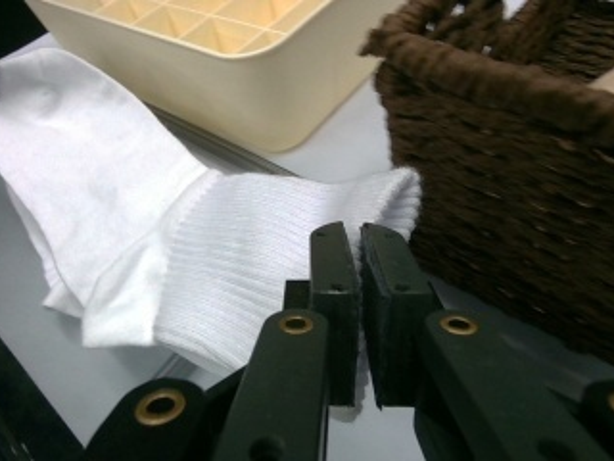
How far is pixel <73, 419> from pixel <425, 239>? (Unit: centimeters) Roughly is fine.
18 centimeters
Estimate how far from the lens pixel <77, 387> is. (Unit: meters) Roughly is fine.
0.20 meters or so.
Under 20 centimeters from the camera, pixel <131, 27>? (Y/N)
N
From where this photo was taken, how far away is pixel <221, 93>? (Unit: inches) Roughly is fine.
Roughly 10 inches.
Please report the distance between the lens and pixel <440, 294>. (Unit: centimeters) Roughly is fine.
About 19 centimeters.
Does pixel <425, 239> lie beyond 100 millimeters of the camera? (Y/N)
Y
